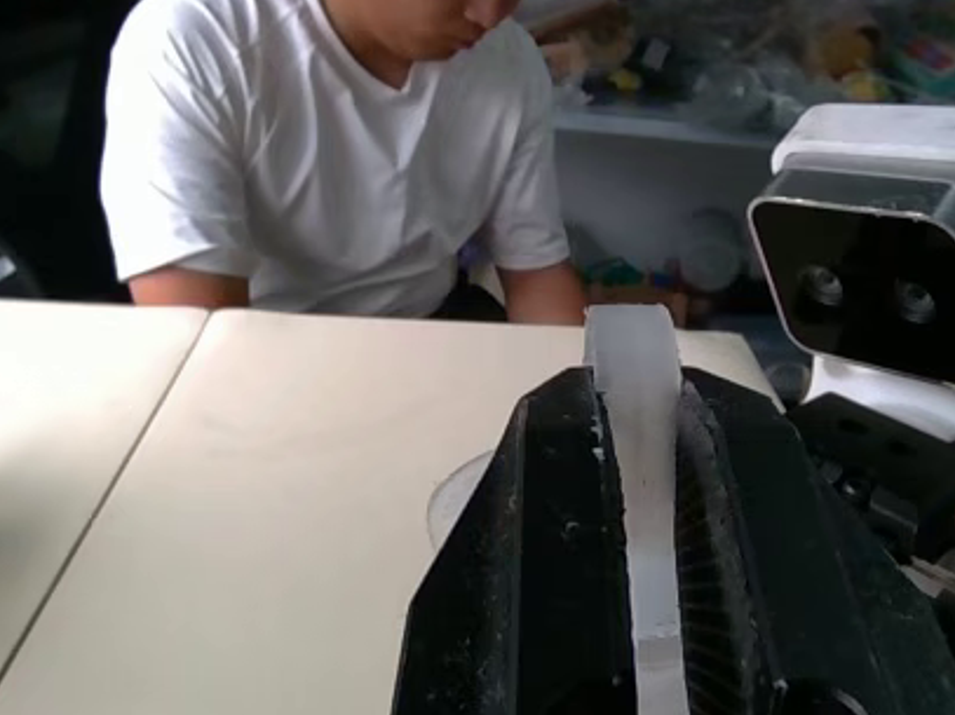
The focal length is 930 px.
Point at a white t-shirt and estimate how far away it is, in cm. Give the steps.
Position in the image: (343, 120)
Endpoints: (109, 113), (549, 129)
Apparent span = sqrt((549 - 109)**2 + (129 - 113)**2) = 440 px
Actual span ~ 44.1 cm
Distance from the camera = focal length * actual span / apparent span = 930 * 44.1 / 440 = 93.2 cm
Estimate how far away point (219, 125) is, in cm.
80.7
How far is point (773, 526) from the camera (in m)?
0.069
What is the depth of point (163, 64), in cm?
78.5
